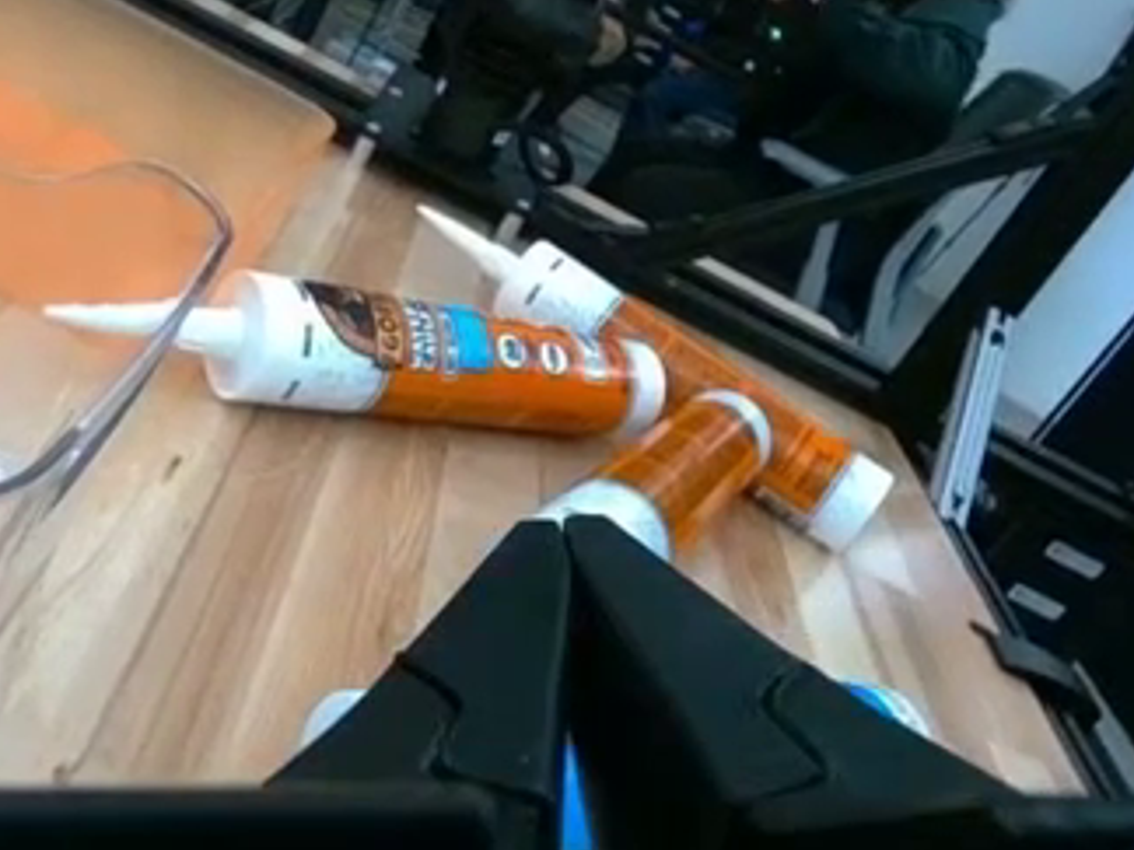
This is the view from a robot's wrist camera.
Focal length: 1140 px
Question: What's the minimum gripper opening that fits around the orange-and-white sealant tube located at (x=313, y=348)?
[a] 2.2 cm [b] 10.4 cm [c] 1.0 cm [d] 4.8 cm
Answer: d

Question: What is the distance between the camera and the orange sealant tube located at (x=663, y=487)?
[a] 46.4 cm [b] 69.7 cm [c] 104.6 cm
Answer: a

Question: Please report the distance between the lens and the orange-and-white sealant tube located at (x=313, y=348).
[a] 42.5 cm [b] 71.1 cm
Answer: a

